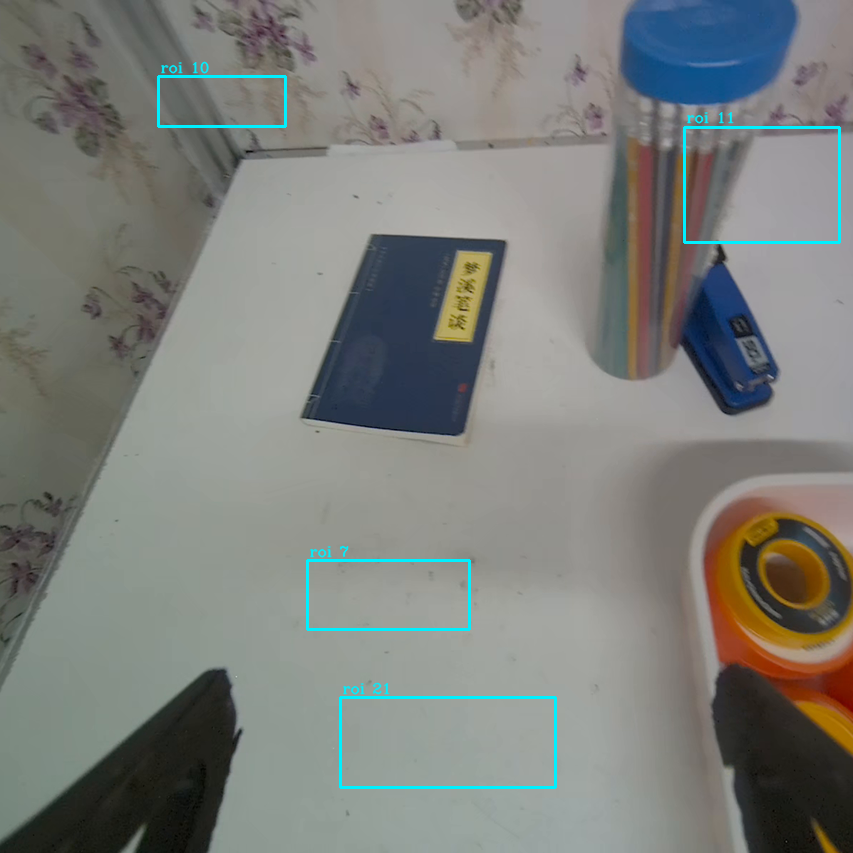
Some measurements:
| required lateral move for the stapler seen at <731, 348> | right |
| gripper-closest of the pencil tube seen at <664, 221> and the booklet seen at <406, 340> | the pencil tube |
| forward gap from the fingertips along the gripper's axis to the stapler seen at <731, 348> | 24 centimeters |
